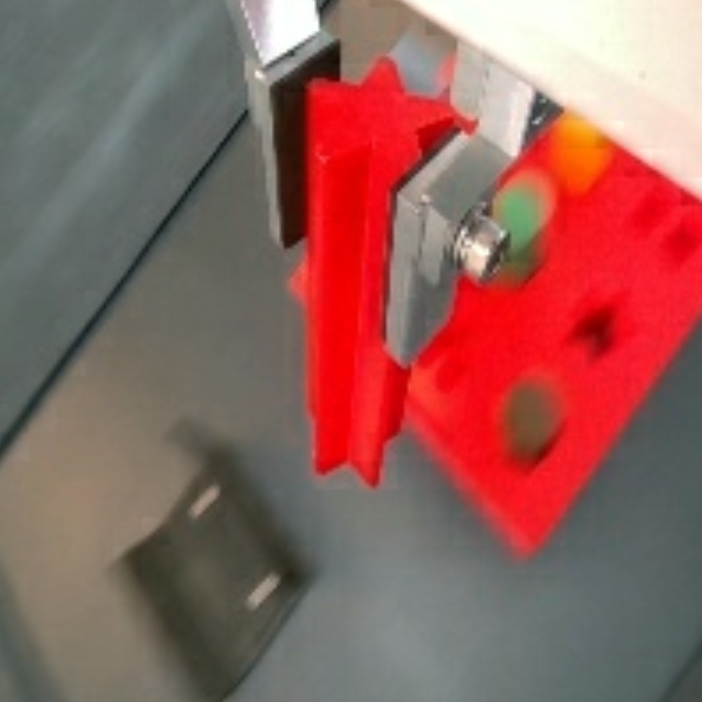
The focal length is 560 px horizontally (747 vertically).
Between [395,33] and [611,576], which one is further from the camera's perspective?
[395,33]

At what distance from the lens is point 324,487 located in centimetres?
44.4

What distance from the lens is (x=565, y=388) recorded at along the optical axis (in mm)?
373

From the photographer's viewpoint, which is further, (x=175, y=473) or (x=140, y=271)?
(x=140, y=271)

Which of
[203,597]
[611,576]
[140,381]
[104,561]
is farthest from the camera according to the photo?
[140,381]

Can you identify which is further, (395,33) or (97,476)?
(395,33)

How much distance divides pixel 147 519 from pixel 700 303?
1.441 feet

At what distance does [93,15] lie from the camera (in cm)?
48.0

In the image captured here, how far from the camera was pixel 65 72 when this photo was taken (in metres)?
0.48

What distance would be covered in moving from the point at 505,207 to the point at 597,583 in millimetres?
207

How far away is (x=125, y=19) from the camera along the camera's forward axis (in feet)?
1.60

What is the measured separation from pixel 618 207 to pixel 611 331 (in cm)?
6.7

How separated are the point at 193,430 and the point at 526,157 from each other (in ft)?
1.04

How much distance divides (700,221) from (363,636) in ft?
1.05

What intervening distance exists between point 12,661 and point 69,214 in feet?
0.99

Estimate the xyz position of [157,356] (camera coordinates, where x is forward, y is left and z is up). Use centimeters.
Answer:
(50.5, 17.9, -0.4)

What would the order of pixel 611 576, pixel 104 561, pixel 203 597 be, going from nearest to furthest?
pixel 611 576 < pixel 203 597 < pixel 104 561

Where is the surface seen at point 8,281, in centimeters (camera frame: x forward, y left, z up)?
(49.3, 31.3, 4.7)

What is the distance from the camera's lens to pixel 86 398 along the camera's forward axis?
0.51m

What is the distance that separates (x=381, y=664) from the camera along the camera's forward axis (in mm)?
406

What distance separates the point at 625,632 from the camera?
1.238ft

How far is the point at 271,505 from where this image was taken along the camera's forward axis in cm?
45.0

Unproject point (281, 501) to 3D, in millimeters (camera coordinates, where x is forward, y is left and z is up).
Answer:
(449, 57, -93)
